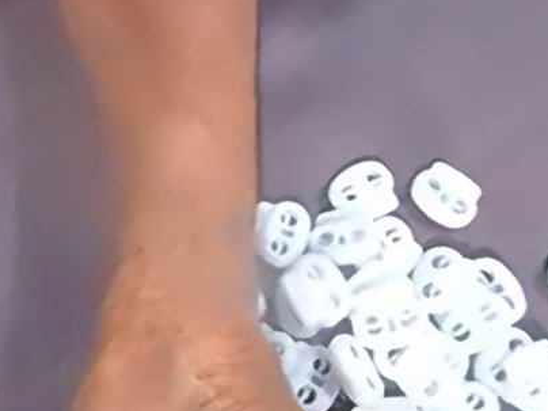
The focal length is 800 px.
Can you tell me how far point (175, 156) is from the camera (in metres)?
0.205

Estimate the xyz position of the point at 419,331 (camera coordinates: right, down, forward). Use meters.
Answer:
(0.044, 0.039, 0.254)

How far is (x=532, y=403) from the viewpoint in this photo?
0.253 m

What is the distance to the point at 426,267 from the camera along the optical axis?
263 millimetres

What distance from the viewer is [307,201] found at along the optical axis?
272 millimetres

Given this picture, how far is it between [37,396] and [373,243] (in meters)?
0.115

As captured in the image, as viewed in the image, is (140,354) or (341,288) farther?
(341,288)

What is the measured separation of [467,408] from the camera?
25.0 cm

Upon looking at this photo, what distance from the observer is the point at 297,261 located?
0.836 feet

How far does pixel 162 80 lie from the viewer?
220 mm

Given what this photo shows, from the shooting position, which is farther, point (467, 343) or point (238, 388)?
point (467, 343)

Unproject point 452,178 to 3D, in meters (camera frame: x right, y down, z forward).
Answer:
(0.058, -0.009, 0.277)

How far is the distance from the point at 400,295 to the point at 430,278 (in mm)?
13

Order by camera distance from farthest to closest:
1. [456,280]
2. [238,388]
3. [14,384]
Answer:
1. [456,280]
2. [14,384]
3. [238,388]

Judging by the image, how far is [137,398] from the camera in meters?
0.180

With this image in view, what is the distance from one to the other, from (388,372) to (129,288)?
3.70 inches

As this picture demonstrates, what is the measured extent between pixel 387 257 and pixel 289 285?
0.113 ft

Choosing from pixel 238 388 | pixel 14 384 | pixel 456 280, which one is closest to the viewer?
pixel 238 388

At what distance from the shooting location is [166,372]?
0.181 meters

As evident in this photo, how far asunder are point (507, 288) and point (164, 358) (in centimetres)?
12.8

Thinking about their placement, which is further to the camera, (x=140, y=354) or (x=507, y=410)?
(x=507, y=410)

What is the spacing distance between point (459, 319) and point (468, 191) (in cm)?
4.4

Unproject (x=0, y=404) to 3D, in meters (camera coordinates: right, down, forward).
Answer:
(-0.082, 0.060, 0.235)
